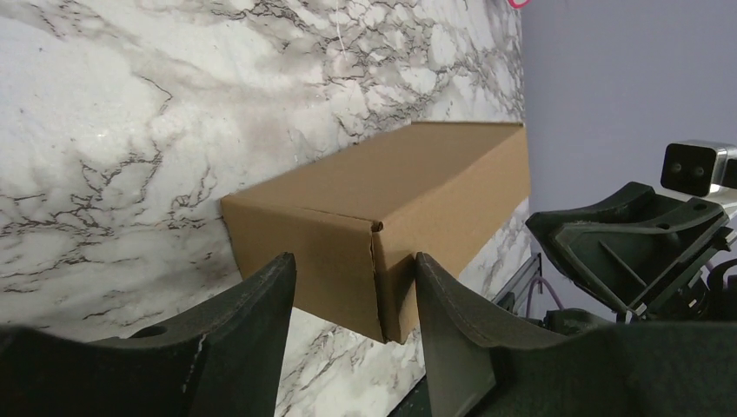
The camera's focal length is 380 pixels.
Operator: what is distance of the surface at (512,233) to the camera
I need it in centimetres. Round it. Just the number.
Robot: 65
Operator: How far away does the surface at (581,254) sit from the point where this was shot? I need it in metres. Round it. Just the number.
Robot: 0.26
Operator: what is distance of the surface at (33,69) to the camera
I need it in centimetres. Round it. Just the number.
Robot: 13
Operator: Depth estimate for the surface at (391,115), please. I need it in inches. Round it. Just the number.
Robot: 13
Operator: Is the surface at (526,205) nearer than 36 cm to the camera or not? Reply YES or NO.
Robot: NO.
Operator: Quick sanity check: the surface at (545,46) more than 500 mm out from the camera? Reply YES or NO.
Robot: YES.
